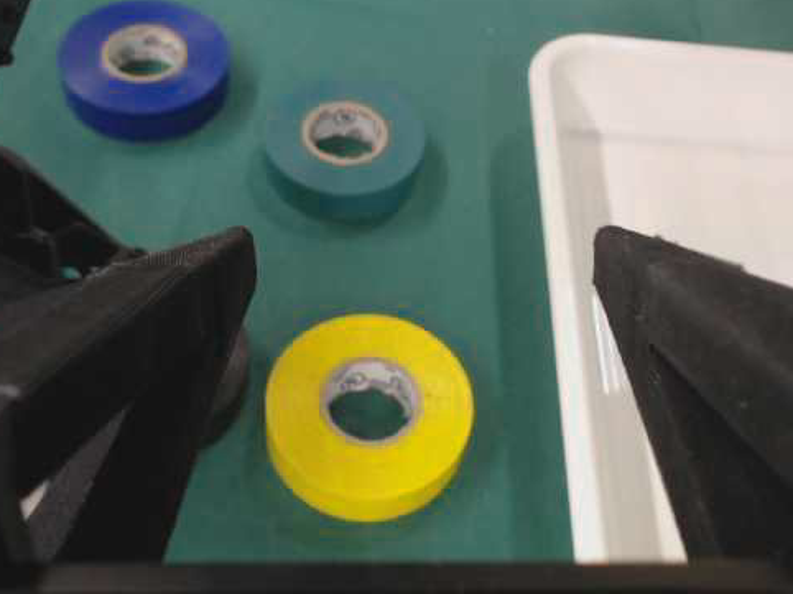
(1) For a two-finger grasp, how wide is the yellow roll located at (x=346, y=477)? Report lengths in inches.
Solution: Around 2.8 inches, I'd say.
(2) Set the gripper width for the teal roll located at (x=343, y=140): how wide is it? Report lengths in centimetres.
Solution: Looks like 6.7 centimetres.
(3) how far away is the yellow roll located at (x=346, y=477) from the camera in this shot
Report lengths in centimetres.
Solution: 35.9 centimetres from the camera.
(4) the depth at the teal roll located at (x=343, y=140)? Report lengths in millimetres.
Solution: Roughly 478 millimetres.
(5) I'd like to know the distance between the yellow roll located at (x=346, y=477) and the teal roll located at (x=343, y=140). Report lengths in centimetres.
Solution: Straight line: 17.1 centimetres.
